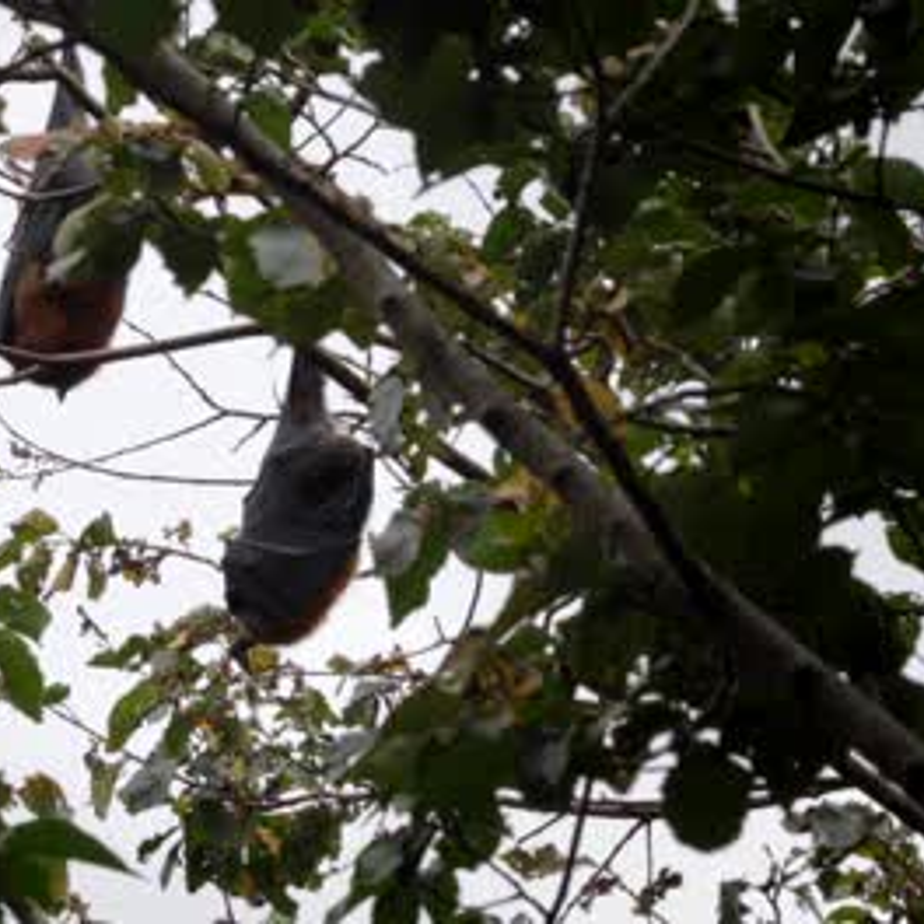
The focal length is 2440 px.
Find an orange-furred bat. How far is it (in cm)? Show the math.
Location: (33, 257)
Endpoints: (50, 386), (68, 47)
Size in pixels = sqrt((68 - 50)^2 + (386 - 47)^2) = 339 px
Physical size: about 29.7 cm
Distance = focal length * physical size / size in pixels = 2440 * 29.7 / 339 = 213.8 cm
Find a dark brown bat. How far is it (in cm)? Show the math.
Location: (299, 519)
Endpoints: (271, 642), (320, 369)
Size in pixels = sqrt((320 - 271)^2 + (642 - 369)^2) = 277 px
Physical size: about 23.2 cm
Distance = focal length * physical size / size in pixels = 2440 * 23.2 / 277 = 204.4 cm
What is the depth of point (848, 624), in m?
1.107
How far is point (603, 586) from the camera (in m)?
1.102
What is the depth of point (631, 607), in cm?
111.0
